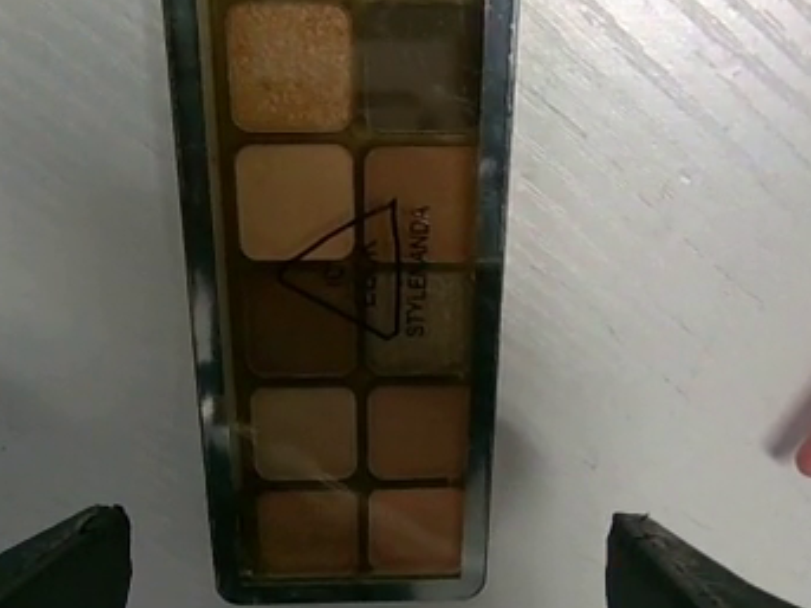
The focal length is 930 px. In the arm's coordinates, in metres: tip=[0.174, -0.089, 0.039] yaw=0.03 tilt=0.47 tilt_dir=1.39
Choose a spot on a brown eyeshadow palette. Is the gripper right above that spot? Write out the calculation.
Brown eyeshadow palette: pixel (351, 228)
Spot straight below the gripper: (353, 463)
Gap right in the image ~ 0.000 m
Gap up in the image ~ 0.043 m
Image right, in the arm's axes = (cos(yaw), sin(yaw)) = (cos(0.03), sin(0.03)) = (1.000, 0.030)
Image up, in the arm's axes = (-sin(yaw), cos(yaw)) = (-0.030, 1.000)
Move = gap right * image right + gap up * image up = 0.000 * (1.000, 0.030) + 0.043 * (-0.030, 1.000) = (-0.001, 0.043) m
Target = tip + move = (0.174, -0.089) + (-0.001, 0.043) = (0.173, -0.046) m
Length of the move = sqrt((-0.001)**2 + 0.043**2) = 0.043 m
Lined up (within 0.02 m)? 0.043 >= 0.02, so no
